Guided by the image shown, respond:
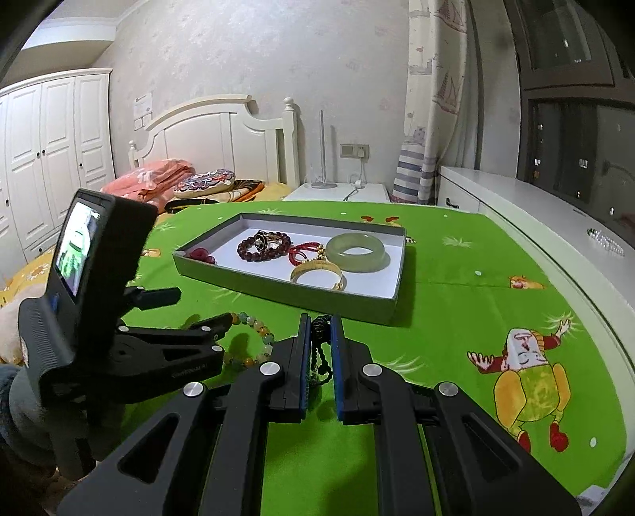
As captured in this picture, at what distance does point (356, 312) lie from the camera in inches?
8.81

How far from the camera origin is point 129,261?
0.297 feet

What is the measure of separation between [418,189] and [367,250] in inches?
29.72

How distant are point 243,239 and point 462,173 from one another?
735 millimetres

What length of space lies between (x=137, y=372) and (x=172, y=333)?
5.3 centimetres

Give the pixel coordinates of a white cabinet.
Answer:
[535, 206]

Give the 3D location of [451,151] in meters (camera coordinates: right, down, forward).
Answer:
(0.535, -0.449, 0.814)

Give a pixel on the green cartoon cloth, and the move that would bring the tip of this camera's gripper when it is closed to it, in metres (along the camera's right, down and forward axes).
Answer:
[456,310], offset (0.144, 0.015, 0.099)

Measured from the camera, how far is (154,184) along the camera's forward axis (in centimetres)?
118.5

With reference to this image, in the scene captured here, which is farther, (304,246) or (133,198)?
(133,198)

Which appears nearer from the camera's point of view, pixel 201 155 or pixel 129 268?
pixel 129 268

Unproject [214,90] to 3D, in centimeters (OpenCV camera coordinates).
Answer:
(-73.1, -119.1, 127.3)

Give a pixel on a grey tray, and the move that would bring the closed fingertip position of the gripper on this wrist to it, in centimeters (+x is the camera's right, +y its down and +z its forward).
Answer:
[286, 291], offset (-3.4, -0.7, 11.2)

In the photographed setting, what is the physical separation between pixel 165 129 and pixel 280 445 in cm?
208.9

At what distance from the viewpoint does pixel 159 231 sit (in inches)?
18.73

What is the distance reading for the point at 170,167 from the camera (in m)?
1.34

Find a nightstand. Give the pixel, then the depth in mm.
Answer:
(337, 193), 1257 mm

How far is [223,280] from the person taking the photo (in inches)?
10.84

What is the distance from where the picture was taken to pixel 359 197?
3.787 feet

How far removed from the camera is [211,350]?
141mm

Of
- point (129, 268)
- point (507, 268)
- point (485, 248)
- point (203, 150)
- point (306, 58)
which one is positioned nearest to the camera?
point (129, 268)
